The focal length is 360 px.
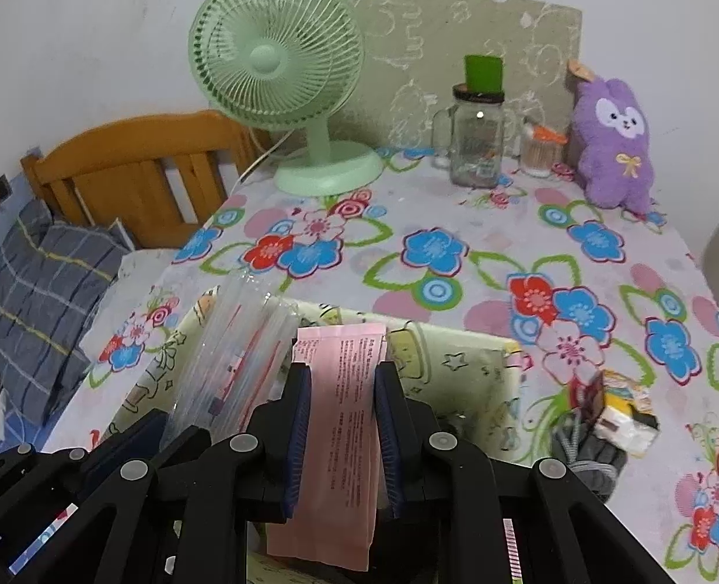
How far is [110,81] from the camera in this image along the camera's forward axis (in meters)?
0.574

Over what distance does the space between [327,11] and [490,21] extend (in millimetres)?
290

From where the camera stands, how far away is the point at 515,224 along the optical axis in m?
0.412

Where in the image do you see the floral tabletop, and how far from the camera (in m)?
(461,256), 0.374 m

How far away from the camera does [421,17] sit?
1.419 feet

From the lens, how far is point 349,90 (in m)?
0.379

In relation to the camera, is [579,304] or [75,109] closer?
[579,304]

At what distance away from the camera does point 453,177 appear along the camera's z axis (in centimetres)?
48.2

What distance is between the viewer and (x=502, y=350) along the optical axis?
17.5 centimetres

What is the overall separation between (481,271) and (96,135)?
2.963ft

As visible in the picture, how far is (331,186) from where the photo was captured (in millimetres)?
492

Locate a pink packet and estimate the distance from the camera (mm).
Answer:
(342, 408), 123 mm

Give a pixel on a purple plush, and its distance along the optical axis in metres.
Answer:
(616,140), 0.383 metres

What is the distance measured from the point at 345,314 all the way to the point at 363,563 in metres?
0.129

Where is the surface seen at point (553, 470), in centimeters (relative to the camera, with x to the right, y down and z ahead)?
(4.5, 4.1, 6.7)

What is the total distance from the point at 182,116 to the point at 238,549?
2.480ft

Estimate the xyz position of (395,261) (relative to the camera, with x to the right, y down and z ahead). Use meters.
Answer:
(0.038, -0.032, 0.380)

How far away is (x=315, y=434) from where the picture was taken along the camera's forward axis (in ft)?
0.399

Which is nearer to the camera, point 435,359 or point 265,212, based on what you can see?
point 435,359

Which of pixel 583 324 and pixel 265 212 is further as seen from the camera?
pixel 265 212
